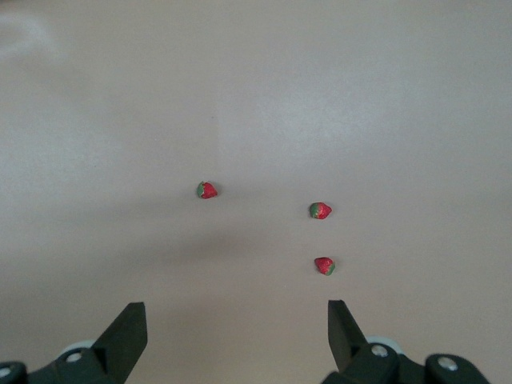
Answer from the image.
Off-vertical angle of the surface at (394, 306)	90°
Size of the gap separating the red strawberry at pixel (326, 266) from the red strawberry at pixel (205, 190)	23.2 centimetres
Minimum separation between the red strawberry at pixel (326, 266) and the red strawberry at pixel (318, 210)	8.2 centimetres
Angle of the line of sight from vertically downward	9°
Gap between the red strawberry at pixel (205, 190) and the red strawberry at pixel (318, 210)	17.9 centimetres
